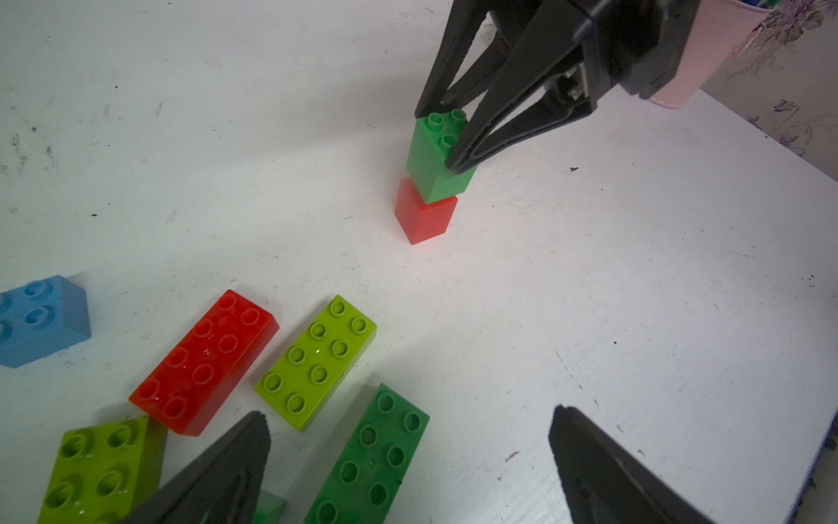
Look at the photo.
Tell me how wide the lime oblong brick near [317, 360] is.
~3.2 centimetres.
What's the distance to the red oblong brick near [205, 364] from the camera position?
~14.7 centimetres.
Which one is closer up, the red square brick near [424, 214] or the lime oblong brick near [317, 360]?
The lime oblong brick.
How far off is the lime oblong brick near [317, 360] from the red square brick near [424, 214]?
~10.9 centimetres.
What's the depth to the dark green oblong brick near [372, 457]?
~14.4 centimetres.
